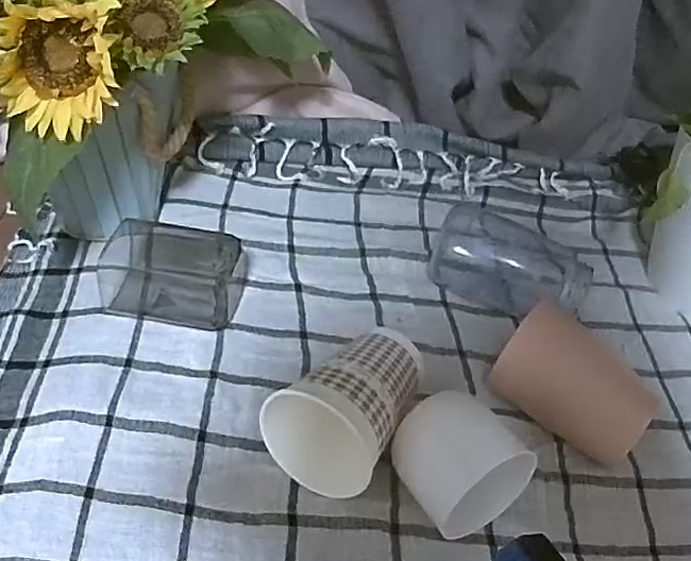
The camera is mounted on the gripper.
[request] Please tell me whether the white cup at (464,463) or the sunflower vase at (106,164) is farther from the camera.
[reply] The sunflower vase
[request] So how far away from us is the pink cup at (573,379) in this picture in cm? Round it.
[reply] Around 39 cm
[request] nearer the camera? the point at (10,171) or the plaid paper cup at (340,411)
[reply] The plaid paper cup at (340,411)
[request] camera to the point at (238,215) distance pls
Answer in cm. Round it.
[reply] Around 58 cm
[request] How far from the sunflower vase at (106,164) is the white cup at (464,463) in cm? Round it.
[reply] Around 34 cm
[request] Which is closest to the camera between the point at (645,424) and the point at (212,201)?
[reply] The point at (645,424)
